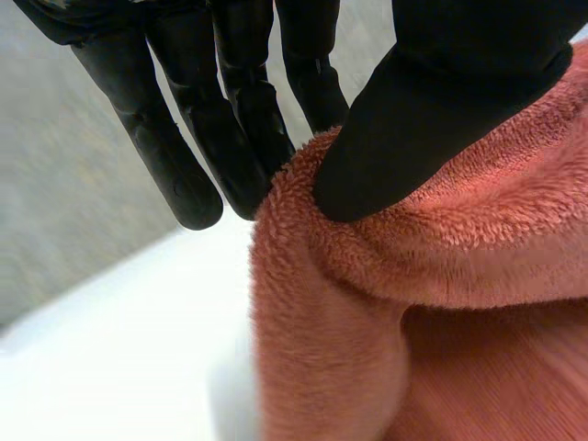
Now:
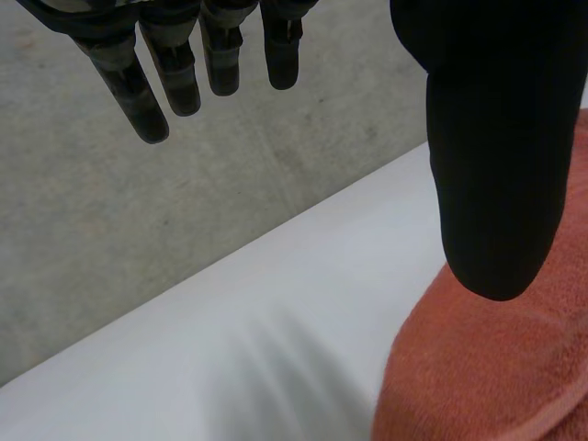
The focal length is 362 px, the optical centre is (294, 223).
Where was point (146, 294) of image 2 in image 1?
[138, 234]
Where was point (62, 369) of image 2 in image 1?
[61, 298]
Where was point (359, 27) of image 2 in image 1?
out of view
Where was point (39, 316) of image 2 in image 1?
[38, 252]
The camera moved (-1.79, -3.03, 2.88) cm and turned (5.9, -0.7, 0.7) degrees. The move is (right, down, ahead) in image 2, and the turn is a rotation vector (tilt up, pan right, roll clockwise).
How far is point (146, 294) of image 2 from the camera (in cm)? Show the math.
In image 1: (138, 234)
Lens distortion: small
Without the rotation = (138, 234) rotated by (-5.9, 0.7, -0.7) degrees = (142, 273)
Shift in y = 273 − 294 = -21 px
Pixels from centre = 273 − 223 = 50 px
Depth = (focal length × move down − pixels from centre × move ahead) / shift = (362 × (-3.03) − 50 × 2.88) / (-21) = (-1096.86 − 144) / (-21) = -1240.86 / (-21) = 59.1 cm
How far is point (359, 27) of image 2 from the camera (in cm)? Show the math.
In image 1: out of view, so can't triangulate
Estimated depth ≈ 66.8 cm
